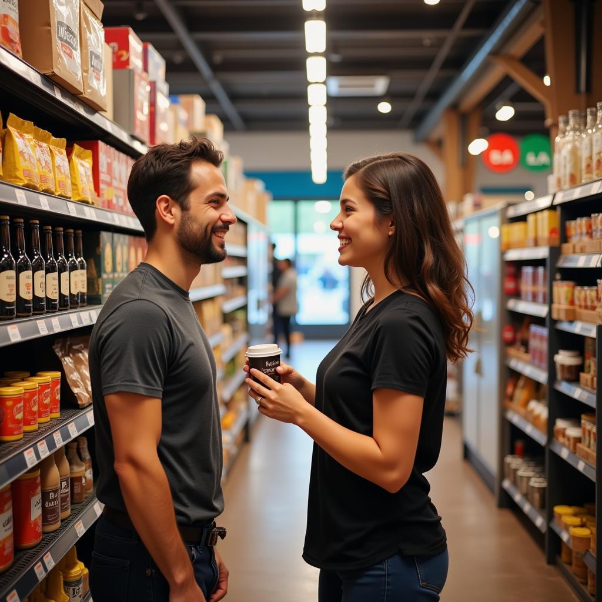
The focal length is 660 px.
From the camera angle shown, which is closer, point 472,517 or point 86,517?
point 86,517

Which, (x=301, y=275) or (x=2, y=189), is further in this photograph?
(x=301, y=275)

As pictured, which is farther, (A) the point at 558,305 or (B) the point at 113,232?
(A) the point at 558,305

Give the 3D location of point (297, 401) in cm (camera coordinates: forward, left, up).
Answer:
(172, 1, -26)

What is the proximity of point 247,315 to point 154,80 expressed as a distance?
4.42m

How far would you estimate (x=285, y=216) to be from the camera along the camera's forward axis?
16344mm

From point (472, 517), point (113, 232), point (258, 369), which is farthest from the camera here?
point (472, 517)

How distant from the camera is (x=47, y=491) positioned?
2412 millimetres

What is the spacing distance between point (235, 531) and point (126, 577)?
9.89 ft

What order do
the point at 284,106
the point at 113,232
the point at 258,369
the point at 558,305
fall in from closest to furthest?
the point at 258,369 < the point at 113,232 < the point at 558,305 < the point at 284,106

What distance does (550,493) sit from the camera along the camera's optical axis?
4.03 metres

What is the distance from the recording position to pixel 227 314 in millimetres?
7215

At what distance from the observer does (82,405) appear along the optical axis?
267cm

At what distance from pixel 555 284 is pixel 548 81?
3.90m

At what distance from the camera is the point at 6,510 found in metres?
2.10

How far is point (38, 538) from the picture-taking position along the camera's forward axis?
226 cm

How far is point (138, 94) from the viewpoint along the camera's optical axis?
3.22m

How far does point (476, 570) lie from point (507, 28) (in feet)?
19.8

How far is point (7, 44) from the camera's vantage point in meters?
2.02

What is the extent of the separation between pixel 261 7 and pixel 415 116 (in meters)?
6.66

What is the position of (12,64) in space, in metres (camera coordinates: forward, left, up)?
(1.90, 0.83, 0.68)

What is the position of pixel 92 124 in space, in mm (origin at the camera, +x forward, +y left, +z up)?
(2705, 850, 718)

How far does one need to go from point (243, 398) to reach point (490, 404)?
2963mm
